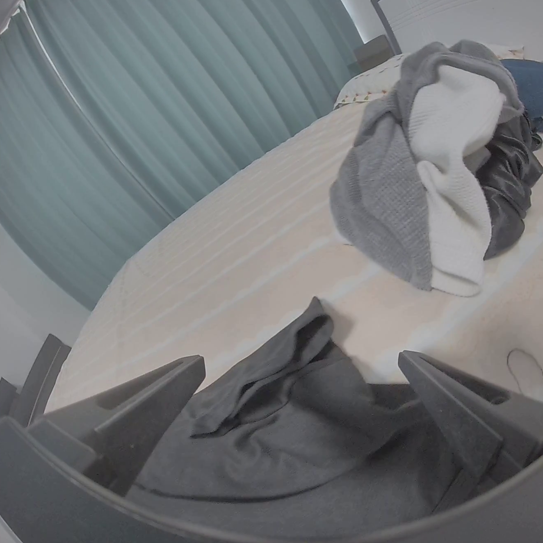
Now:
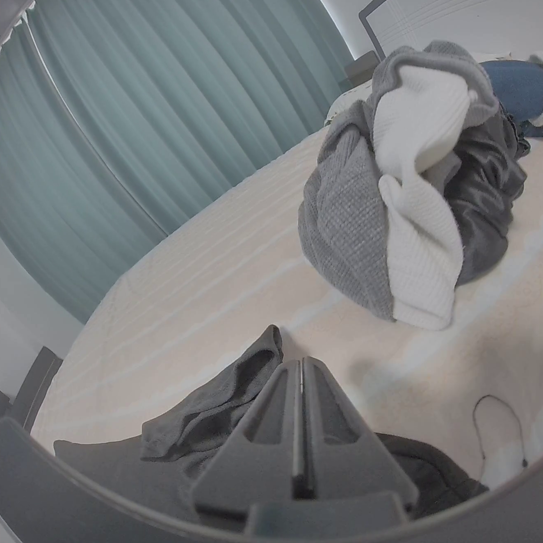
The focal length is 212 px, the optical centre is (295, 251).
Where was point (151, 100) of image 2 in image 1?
[157, 83]
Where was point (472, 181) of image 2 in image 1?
[498, 170]
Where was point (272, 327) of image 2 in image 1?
[315, 298]
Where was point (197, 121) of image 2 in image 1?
[205, 104]
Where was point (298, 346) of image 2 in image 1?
[341, 315]
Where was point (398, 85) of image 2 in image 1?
[435, 81]
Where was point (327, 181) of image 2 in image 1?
[368, 164]
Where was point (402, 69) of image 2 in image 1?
[441, 68]
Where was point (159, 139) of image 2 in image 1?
[165, 122]
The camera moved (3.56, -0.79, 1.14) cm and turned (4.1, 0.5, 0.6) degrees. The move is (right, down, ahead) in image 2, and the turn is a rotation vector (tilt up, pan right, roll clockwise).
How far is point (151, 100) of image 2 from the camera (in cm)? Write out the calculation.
Match in image 1: (157, 83)
Lens distortion: too large to triangulate
Estimated depth: about 93.7 cm
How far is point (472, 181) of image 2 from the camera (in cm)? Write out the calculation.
Match in image 1: (498, 170)
Lens distortion: too large to triangulate
Estimated depth: about 10.1 cm
